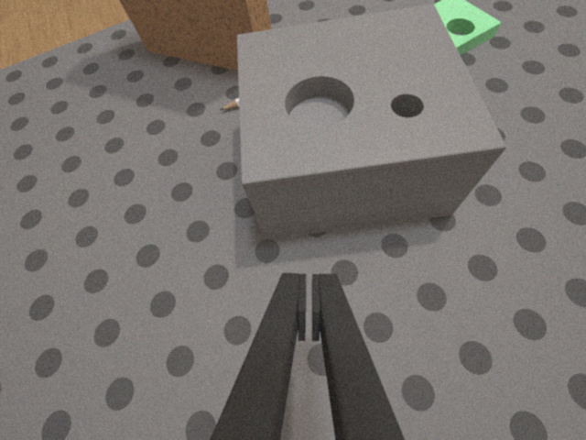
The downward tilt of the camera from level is 64 deg.
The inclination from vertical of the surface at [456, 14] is 88 deg.
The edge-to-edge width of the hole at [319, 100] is 3.9 centimetres.
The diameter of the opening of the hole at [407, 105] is 1.7 centimetres.
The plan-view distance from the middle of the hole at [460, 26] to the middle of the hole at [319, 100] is 19.3 centimetres.
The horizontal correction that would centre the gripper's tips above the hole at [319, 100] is 11.1 centimetres.
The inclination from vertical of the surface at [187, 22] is 0 deg.
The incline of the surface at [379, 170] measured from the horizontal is 90 deg.
